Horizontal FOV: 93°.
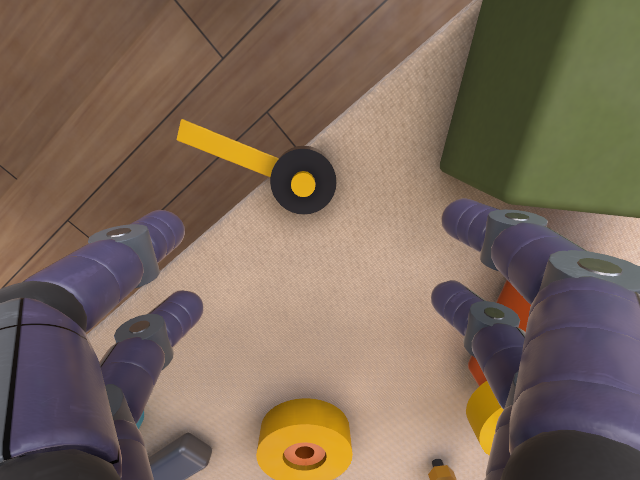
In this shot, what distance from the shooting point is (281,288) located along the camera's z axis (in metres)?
0.325

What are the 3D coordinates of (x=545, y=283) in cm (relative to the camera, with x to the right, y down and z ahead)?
(6.1, 1.2, 8.2)

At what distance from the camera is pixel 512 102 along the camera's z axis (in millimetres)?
179

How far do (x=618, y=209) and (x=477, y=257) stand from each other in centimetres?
14.0

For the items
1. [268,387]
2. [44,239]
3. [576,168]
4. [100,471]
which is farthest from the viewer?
[44,239]

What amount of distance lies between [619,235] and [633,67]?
231 millimetres

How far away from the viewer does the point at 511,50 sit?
0.607 ft

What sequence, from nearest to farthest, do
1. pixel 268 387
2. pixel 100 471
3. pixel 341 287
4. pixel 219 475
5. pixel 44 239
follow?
pixel 100 471
pixel 341 287
pixel 268 387
pixel 219 475
pixel 44 239

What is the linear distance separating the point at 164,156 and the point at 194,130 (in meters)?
0.829

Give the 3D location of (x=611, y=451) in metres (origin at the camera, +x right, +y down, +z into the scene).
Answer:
(0.035, 0.026, 0.037)

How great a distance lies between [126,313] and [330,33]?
0.860m

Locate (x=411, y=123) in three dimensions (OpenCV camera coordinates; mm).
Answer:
(78, -100, 262)

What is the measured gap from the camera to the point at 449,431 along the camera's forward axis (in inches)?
16.58

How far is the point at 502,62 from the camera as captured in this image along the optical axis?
0.193 m

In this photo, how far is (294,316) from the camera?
1.113 feet

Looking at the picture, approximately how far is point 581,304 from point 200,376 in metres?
0.398

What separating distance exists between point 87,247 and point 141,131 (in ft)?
3.319

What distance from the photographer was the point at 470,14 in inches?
9.16

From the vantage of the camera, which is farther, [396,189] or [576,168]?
[396,189]

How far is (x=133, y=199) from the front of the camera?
101.5 cm

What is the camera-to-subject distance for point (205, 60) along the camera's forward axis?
2.827ft

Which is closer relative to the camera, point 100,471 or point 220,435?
point 100,471

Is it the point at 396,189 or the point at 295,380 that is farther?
the point at 295,380
